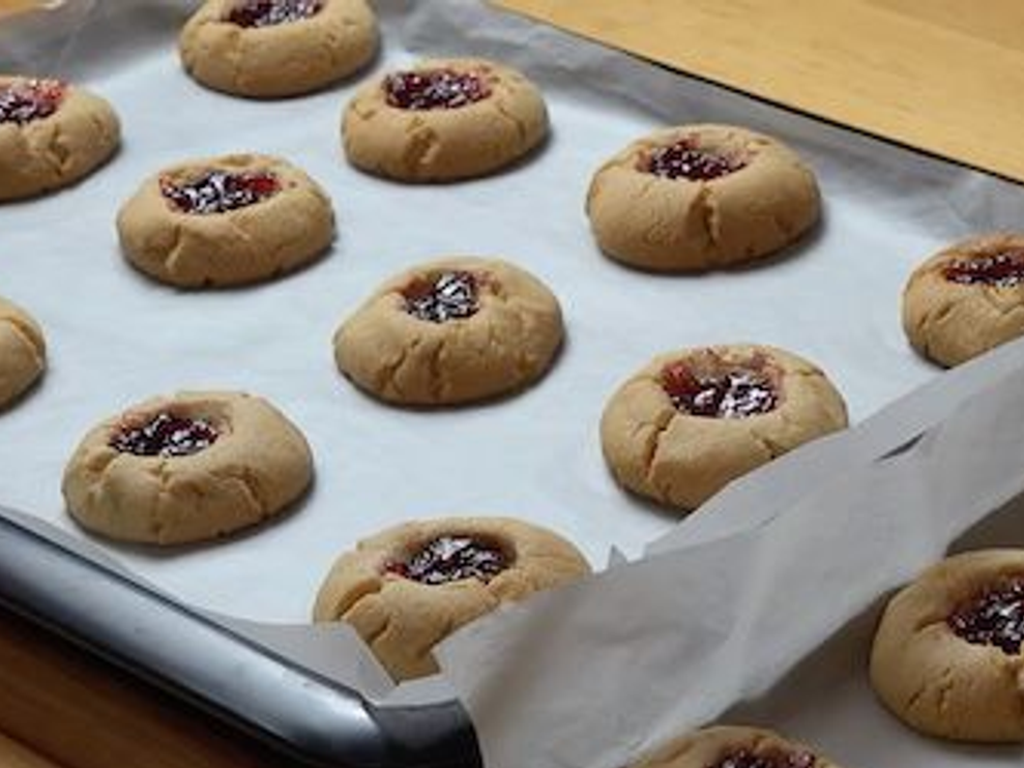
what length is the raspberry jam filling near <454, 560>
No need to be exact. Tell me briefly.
About 1 inch.
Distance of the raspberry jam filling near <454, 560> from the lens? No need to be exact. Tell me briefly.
About 32 inches from the camera.
